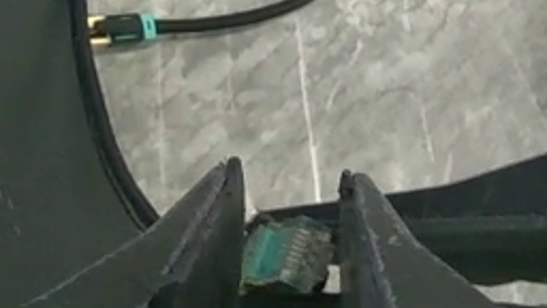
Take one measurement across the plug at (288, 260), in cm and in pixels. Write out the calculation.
Actual span ≈ 1.3 cm
Opposite edges: (288, 217), (288, 291)
Span in pixels = 291 - 217 = 74 px
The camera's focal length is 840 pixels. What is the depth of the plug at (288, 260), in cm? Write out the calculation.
Depth = focal length · actual span / span in pixels = 840 · 1.3 / 74 = 14.8 cm
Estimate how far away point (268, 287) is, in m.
0.150
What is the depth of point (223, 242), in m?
0.131
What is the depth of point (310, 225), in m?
0.148
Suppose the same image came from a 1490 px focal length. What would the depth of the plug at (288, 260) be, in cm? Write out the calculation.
Depth = focal length · actual span / span in pixels = 1490 · 1.3 / 74 = 26.2 cm
